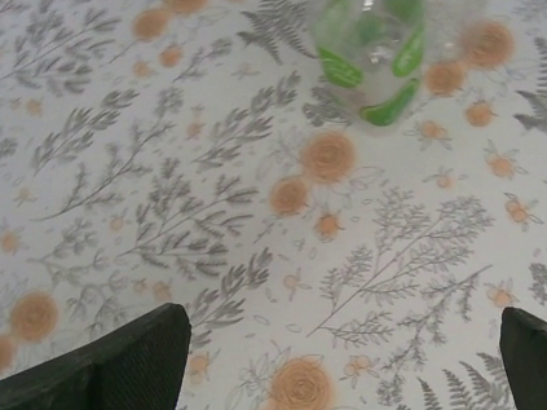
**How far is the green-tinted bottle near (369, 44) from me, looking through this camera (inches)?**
11.1 inches

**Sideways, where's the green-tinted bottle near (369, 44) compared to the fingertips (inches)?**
0.5 inches to the right

